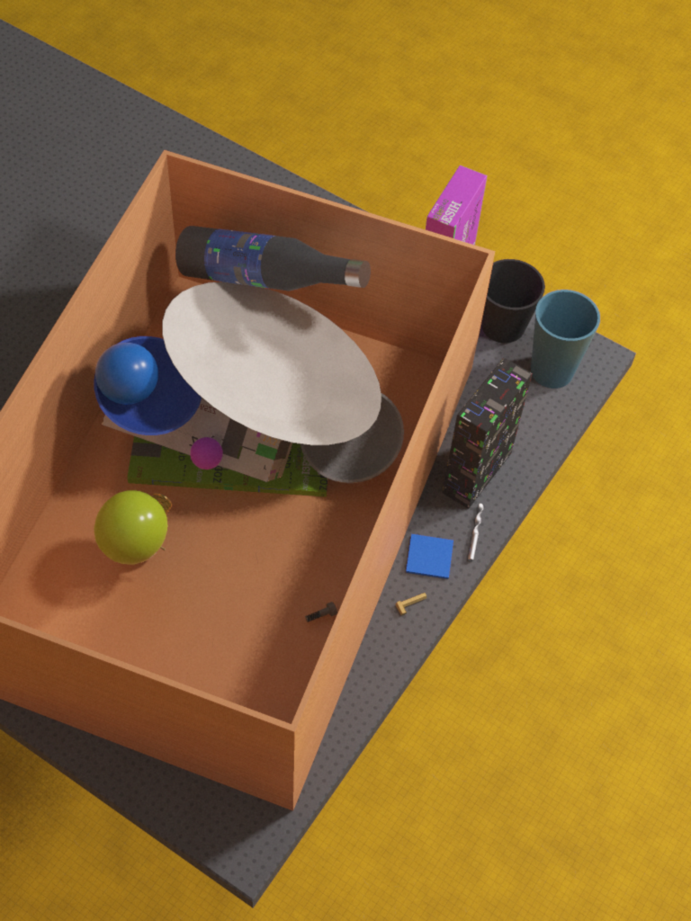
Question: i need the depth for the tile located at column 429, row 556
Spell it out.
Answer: one hundred fifty-five centimetres

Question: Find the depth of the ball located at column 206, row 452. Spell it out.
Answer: one hundred forty-nine centimetres

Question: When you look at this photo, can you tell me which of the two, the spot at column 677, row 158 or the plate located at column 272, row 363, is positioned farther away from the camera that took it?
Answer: the spot at column 677, row 158

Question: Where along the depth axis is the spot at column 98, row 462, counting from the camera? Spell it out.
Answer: one hundred sixty centimetres

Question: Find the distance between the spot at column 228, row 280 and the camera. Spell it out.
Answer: one hundred fifty-eight centimetres

